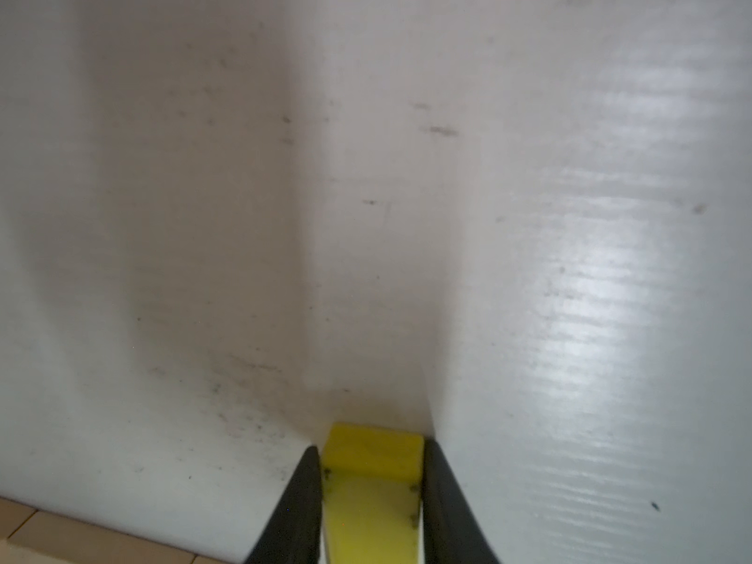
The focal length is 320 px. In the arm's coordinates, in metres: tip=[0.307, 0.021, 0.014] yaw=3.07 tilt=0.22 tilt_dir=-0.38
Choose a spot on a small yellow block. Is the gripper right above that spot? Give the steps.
Small yellow block: pixel (373, 452)
Going straight down, the gripper lands at: (367, 457)
Offset right in the picture ≈ 0.002 m
Offset up in the picture ≈ 0.007 m
Picture right, in the arm's axes = (cos(yaw), sin(yaw)) = (cos(3.07), sin(3.07)) = (-0.997, 0.072)
Picture up, in the arm's axes = (-sin(yaw), cos(yaw)) = (-0.072, -0.997)
Move = offset right · picture right + offset up · picture up = 0.002 · (-0.997, 0.072) + 0.007 · (-0.072, -0.997) = (-0.002, -0.007) m
Goal = tip + move = (0.307, 0.021) + (-0.002, -0.007) = (0.305, 0.014) m
Distance to move = √((-0.002)² + (-0.007)²) = 0.007 m
Lined up (within 0.02 m)? 0.007 < 0.02, so yes
